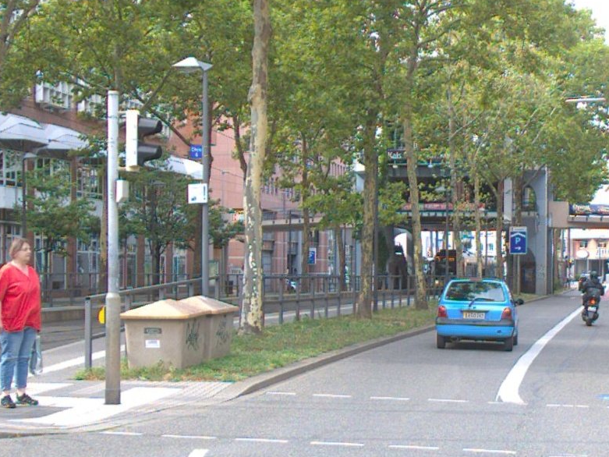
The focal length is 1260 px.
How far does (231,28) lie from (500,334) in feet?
72.6

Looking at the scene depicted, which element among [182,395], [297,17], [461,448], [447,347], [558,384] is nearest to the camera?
[461,448]

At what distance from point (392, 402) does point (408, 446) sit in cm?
371

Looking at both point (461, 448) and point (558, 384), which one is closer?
point (461, 448)

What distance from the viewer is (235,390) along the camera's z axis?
50.7 ft

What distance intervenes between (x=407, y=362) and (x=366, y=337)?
4.79m

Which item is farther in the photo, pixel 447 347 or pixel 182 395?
pixel 447 347

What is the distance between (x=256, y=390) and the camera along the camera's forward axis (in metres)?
15.8

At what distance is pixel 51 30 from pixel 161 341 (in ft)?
89.0

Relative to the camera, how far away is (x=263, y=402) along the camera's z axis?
47.3ft

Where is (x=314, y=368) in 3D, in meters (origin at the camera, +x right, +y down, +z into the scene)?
(0.15, 2.05, 19.30)

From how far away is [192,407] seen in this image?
45.9 feet

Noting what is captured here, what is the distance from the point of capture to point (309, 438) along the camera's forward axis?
38.4ft

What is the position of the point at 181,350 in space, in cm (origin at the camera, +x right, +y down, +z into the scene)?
(-166, 158, 1721)

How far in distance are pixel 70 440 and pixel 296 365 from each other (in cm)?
795

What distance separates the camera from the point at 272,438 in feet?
37.7

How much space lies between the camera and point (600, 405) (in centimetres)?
1450

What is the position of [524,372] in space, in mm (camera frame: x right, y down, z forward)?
(3407, 2123, 19249)

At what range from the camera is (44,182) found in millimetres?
65859

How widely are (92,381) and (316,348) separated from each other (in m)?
6.17

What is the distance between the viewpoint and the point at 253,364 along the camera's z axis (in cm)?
1817

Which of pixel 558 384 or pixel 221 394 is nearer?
pixel 221 394

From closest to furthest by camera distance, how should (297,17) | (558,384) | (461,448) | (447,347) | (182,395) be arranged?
(461,448) < (182,395) < (558,384) < (447,347) < (297,17)
